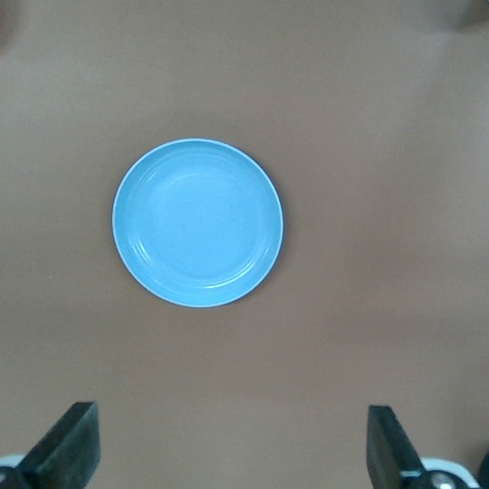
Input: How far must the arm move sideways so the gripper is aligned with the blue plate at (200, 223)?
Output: 6.7 centimeters to the left
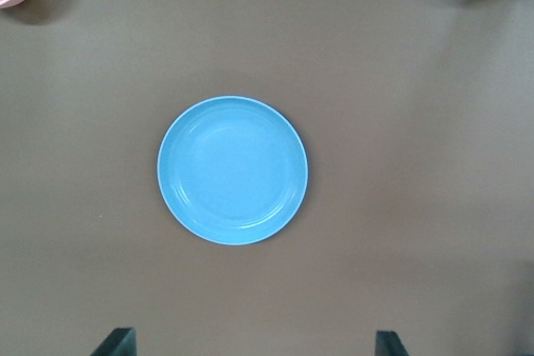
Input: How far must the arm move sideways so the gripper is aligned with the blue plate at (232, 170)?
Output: 5.9 centimeters to the left
